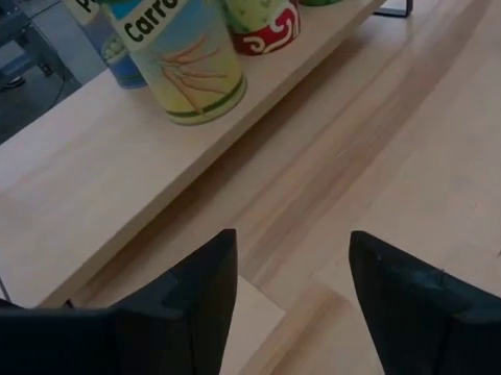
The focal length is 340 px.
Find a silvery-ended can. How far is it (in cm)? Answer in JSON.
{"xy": [172, 30], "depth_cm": 18.9}
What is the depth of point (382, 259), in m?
0.083
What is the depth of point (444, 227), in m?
0.194
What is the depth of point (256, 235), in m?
0.225
